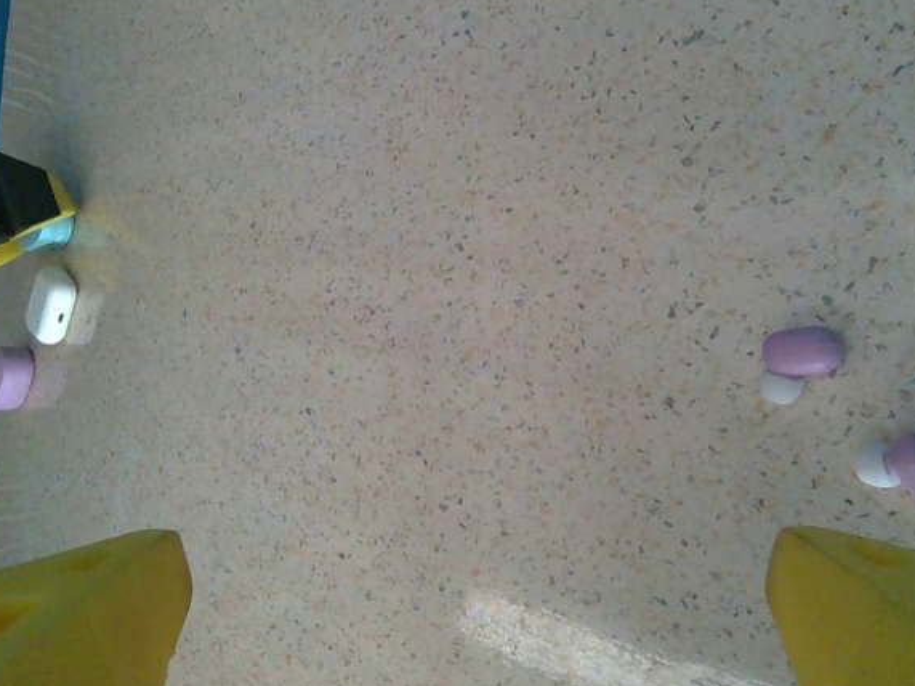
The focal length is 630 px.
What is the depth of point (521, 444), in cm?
25.1
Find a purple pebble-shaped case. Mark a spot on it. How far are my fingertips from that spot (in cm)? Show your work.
Where the fingertips would meet: pixel (476, 560), depth: about 9.3 cm
Purple pebble-shaped case: pixel (8, 377), depth: about 53.0 cm
Forward = object depth - fingertip depth = 53.0 - 9.3 = 43.7 cm
Right of the fingertips: about -39.3 cm
Down from the fingertips: about 0.8 cm
Total distance = sqrt(forward^2 + right^2 + down^2) = sqrt(43.7^2 + (-39.3)^2 + 0.8^2) = 58.8 cm
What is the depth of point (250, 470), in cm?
35.4
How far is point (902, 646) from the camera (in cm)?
6.5
